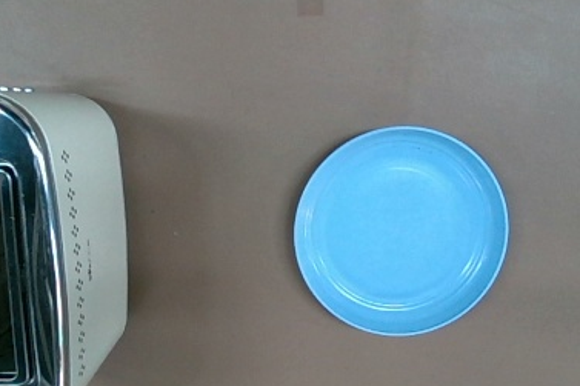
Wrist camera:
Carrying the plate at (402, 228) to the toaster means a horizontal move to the left in the frame.
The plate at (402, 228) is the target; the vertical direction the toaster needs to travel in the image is down.
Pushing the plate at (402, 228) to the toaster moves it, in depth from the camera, closer
